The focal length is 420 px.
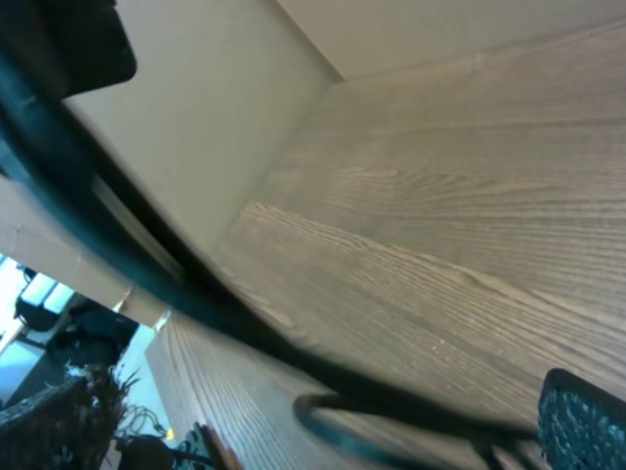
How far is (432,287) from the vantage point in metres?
0.481

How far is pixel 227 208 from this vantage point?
101.4 cm

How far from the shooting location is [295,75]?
1.035m

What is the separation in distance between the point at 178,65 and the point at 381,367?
0.766m

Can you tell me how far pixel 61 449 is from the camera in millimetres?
78

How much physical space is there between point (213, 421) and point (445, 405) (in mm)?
391

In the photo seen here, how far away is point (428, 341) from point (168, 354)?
0.617 metres

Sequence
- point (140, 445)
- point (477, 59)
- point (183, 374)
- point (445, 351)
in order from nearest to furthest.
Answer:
point (445, 351)
point (140, 445)
point (477, 59)
point (183, 374)

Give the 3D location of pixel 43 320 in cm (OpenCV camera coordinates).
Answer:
(-80.6, 25.7, 131.0)

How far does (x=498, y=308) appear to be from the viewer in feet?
1.331

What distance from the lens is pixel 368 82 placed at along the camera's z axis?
93.3 cm

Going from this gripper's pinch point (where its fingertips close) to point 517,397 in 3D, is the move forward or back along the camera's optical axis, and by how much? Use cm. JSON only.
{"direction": "forward", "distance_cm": 25.3}

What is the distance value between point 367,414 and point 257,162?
2.333ft

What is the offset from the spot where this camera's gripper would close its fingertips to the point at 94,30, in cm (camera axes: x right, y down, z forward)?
(-6.8, -9.3, 3.0)

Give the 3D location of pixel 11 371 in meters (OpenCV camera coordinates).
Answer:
(-2.149, 0.973, 3.124)

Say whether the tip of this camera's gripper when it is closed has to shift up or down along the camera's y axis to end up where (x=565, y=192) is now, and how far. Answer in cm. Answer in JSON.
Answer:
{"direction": "up", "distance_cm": 7.8}

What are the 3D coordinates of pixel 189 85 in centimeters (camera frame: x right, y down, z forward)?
(-26.6, -32.4, 93.1)

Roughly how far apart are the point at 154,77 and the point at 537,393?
88.7 centimetres

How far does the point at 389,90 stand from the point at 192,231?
1.750 feet

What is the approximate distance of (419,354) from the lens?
0.443 m

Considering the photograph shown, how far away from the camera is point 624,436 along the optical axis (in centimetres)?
6.7

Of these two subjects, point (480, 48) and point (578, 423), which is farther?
point (480, 48)

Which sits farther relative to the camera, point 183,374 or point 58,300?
point 58,300

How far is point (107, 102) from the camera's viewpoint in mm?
867

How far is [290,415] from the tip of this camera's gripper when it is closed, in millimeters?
478

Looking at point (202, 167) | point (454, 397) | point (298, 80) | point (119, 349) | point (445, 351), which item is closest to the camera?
point (454, 397)

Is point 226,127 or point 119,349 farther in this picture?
point 119,349
